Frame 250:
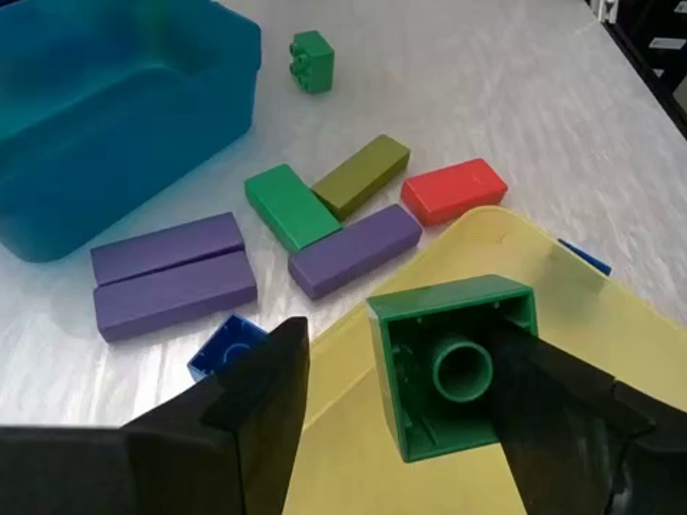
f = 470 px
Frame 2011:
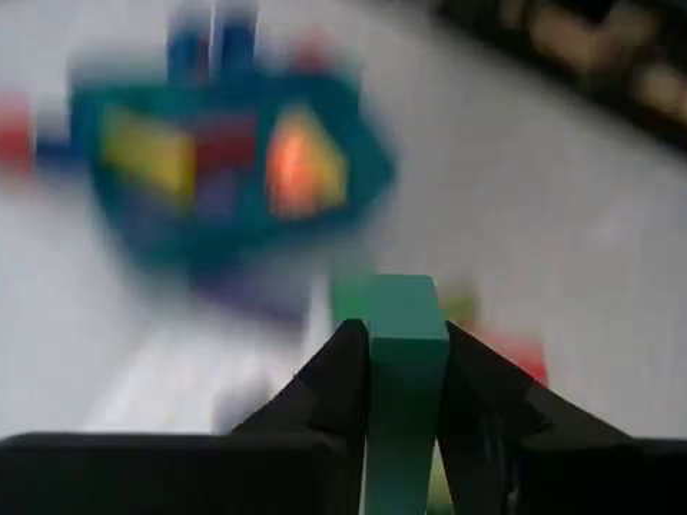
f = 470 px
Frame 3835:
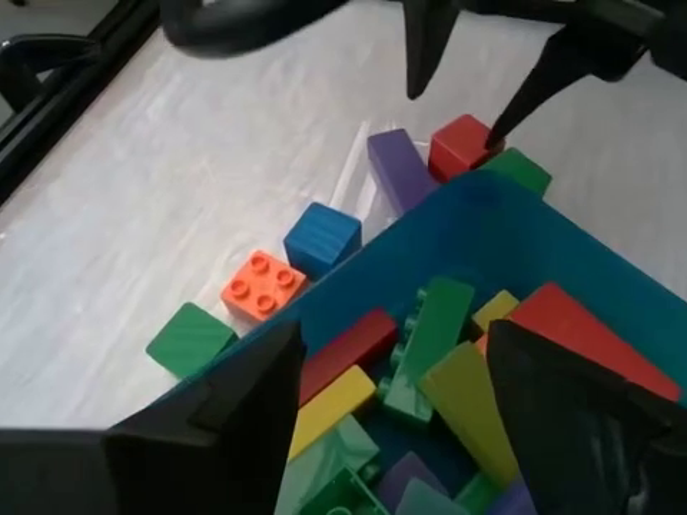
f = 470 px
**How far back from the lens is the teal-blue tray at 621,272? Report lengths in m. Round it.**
Around 0.18 meters

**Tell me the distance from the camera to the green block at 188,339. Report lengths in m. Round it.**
Around 0.20 meters

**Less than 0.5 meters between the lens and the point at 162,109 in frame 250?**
Yes

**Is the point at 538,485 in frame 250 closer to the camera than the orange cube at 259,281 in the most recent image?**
Yes

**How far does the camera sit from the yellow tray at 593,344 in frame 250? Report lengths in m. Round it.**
Around 0.21 meters

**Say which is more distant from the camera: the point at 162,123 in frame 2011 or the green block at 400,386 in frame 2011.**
The point at 162,123 in frame 2011

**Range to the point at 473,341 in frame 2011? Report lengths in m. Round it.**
Around 0.09 meters

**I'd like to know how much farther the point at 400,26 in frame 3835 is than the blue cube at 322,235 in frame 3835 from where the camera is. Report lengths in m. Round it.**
Around 0.15 meters

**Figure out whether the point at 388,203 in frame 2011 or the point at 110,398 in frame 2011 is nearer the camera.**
The point at 110,398 in frame 2011

